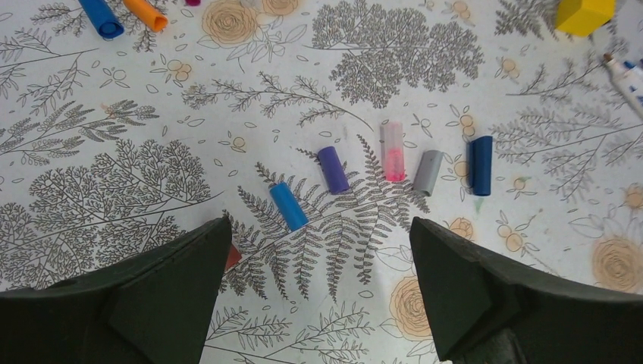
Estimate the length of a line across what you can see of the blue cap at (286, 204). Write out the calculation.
Real size ≈ 3.1 cm
Endpoints: (276, 185), (300, 227)
Size in pixels = √((300 - 276)² + (227 - 185)²) = 48 px
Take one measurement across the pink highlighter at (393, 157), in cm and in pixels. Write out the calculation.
Real size ≈ 4.1 cm
Endpoints: (391, 122), (395, 181)
Size in pixels = √((395 - 391)² + (181 - 122)²) = 59 px
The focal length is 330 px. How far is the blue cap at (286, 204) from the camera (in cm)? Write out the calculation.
Distance = focal length × real size / size in pixels = 330 × 3.1 / 48 = 21.3 cm
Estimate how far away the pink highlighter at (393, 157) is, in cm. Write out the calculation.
Distance = focal length × real size / size in pixels = 330 × 4.1 / 59 = 22.9 cm
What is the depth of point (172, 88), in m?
0.222
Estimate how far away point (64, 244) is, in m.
0.197
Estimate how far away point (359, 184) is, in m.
0.221
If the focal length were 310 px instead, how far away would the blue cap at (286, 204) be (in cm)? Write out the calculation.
Distance = focal length × real size / size in pixels = 310 × 3.1 / 48 = 20.0 cm
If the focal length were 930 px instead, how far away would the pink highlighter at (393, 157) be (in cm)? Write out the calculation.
Distance = focal length × real size / size in pixels = 930 × 4.1 / 59 = 64.6 cm
